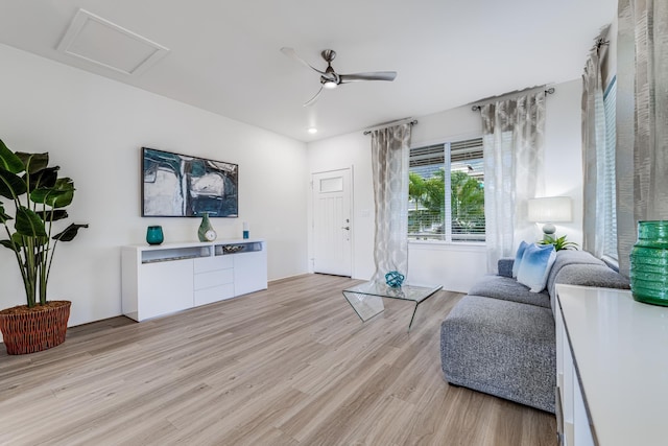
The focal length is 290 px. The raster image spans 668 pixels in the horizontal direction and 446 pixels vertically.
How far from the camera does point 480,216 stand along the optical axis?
4113 millimetres

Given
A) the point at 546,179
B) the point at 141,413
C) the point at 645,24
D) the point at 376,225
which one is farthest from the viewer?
the point at 376,225

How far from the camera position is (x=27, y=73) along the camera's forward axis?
2.77 meters

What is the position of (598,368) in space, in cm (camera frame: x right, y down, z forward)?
(53, 29, 58)

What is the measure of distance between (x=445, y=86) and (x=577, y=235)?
94.6 inches

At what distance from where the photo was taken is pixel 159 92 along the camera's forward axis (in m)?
3.63

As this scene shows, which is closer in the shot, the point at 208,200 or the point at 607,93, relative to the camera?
the point at 607,93

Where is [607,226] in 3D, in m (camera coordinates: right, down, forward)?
(2.51, 0.03, 2.62)

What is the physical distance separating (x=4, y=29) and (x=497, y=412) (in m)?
4.70

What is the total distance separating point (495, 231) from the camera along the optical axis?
12.5 feet

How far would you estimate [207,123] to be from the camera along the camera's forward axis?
4.25 meters

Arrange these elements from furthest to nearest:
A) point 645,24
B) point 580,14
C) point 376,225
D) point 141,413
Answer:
point 376,225 → point 580,14 → point 141,413 → point 645,24

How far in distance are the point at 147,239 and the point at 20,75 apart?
1910 millimetres

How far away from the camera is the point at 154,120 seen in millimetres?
3684

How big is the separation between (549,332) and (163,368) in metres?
2.61

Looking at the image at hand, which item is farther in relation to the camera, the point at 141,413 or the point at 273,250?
the point at 273,250

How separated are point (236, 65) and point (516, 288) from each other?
3519 mm

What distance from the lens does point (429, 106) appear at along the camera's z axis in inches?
165

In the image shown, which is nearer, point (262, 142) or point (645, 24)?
point (645, 24)

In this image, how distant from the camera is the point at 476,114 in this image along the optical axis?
13.6 ft

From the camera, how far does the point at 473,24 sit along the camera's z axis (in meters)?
2.46

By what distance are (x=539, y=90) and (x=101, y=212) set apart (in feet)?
17.9

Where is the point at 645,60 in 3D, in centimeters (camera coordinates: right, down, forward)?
(144, -75, 132)
